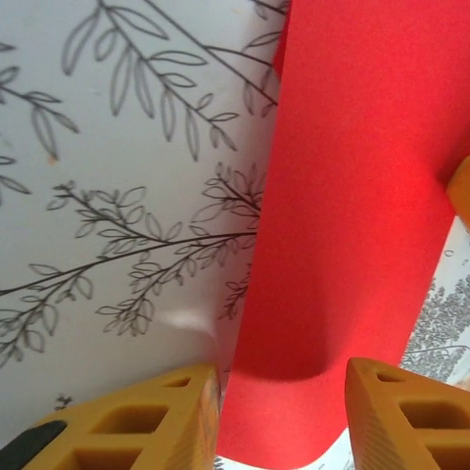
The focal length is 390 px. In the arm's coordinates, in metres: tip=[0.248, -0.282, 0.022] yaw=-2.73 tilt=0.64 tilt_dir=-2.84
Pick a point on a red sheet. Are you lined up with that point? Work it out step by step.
Red sheet: at (399, 87)
Going straight down, the gripper lands at: (253, 347)
Gap right in the image: about 0.045 m
Gap up in the image: about 0.061 m
Image right, in the arm's axes = (cos(yaw), sin(yaw)) = (cos(-2.73), sin(-2.73)) = (-0.916, -0.400)
Image up, in the arm's axes = (-sin(yaw), cos(yaw)) = (0.400, -0.916)
Move = gap right * image right + gap up * image up = 0.045 * (-0.916, -0.400) + 0.061 * (0.400, -0.916) = (-0.017, -0.074) m
New position = tip + move = (0.248, -0.282) + (-0.017, -0.074) = (0.231, -0.356) m
Distance to move = sqrt((-0.017)^2 + (-0.074)^2) = 0.076 m
Lined up (within 0.02 m)? 0.076 >= 0.02, so no
